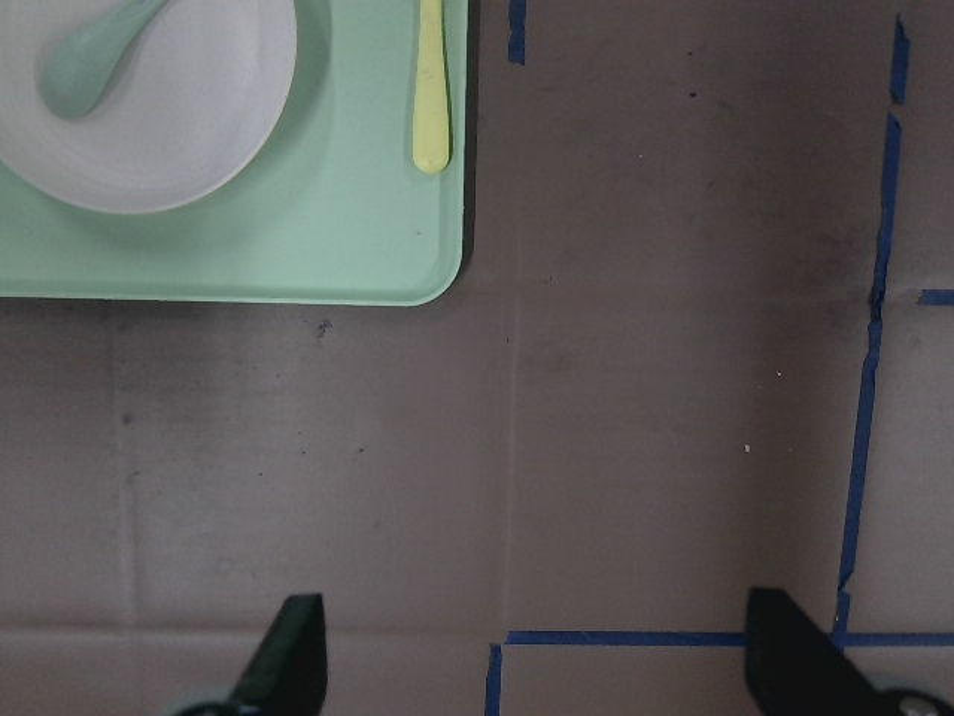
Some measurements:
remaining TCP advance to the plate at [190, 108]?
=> 275 millimeters
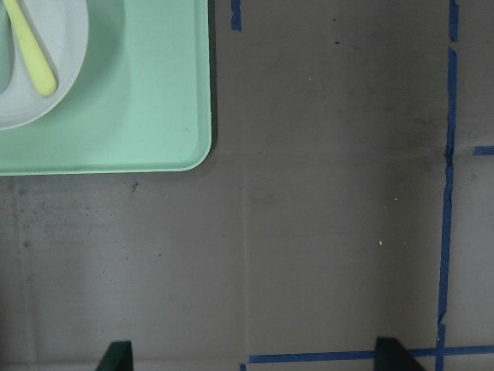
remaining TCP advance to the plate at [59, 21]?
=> 284 millimeters
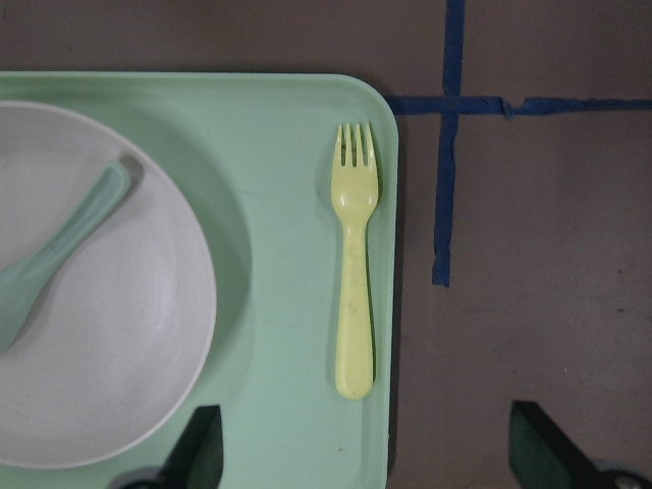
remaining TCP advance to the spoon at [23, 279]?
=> 109 millimeters
